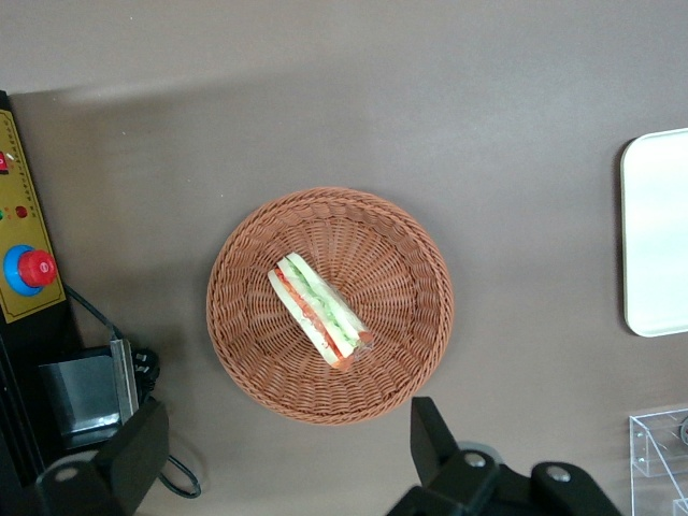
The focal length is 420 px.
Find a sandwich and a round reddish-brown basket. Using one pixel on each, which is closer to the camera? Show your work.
Sandwich: at (319, 307), depth ≈ 45.4 cm
Round reddish-brown basket: at (248, 333), depth ≈ 54.1 cm
Depths: 45.4 < 54.1
Closer to the camera: sandwich
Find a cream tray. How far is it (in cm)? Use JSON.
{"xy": [659, 248], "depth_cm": 53.9}
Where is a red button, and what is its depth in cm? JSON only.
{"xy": [36, 267], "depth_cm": 48.3}
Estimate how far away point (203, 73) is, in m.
0.495
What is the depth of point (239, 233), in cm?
48.1
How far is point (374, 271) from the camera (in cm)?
53.2
